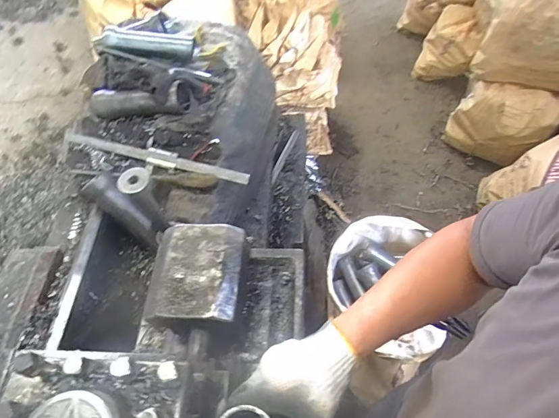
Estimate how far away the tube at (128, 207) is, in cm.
75.2
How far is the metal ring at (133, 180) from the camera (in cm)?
55.3
